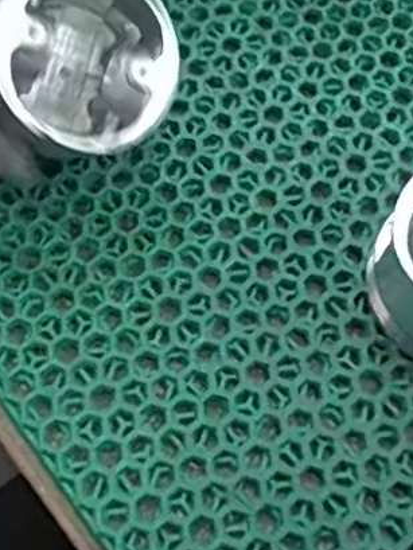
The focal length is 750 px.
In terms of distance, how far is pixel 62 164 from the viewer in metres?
0.32

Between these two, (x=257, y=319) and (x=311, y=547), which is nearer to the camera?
(x=311, y=547)

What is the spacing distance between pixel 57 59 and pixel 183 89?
0.06 metres

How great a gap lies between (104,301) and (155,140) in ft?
0.25

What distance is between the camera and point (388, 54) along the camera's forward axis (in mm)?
345

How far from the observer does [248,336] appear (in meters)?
0.30

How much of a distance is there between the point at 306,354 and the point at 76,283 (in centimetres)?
9.5

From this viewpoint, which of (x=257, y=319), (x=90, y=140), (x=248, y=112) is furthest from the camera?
(x=248, y=112)

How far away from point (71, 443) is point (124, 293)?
0.06m

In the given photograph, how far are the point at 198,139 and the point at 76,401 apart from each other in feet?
0.41

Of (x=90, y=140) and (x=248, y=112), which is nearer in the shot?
(x=90, y=140)

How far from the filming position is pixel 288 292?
0.30 m

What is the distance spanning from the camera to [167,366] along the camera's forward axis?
0.952 feet

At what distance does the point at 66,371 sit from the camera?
288 mm

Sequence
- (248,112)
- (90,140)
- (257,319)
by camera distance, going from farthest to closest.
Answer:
(248,112), (257,319), (90,140)

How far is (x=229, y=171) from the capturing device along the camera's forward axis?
1.051ft

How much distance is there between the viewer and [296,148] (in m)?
0.33

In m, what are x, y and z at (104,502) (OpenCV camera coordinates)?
(-0.036, 0.080, 0.271)

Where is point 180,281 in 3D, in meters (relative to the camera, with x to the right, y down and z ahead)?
(-0.010, 0.003, 0.302)

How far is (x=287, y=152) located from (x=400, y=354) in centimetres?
9.8

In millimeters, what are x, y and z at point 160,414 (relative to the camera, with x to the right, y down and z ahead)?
(-17, 52, 283)

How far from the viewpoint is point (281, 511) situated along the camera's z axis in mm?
273
